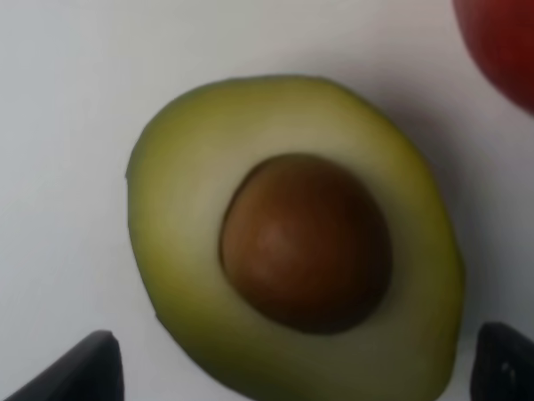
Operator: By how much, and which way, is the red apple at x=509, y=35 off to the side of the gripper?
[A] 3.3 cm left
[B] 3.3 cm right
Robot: [B]
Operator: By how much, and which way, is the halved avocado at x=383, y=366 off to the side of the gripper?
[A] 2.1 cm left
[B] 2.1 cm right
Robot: [B]
